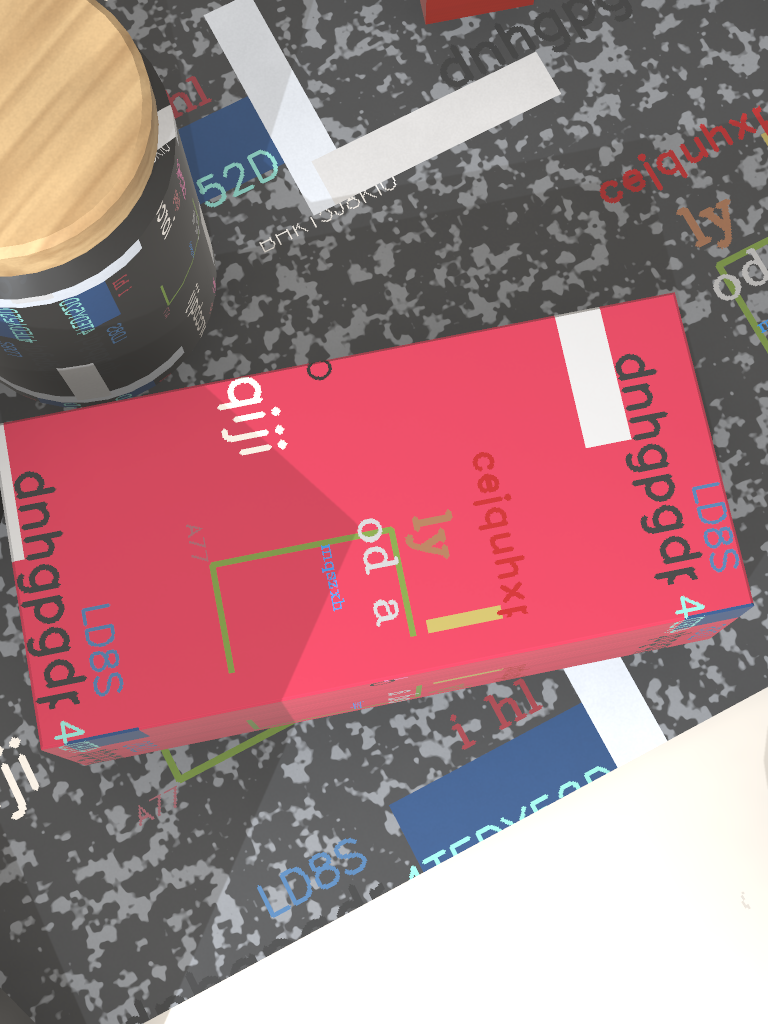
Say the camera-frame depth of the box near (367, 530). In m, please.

0.417 meters

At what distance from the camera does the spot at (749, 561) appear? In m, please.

0.478 meters

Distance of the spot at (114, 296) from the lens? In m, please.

0.410 meters

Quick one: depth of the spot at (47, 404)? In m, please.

0.490 meters

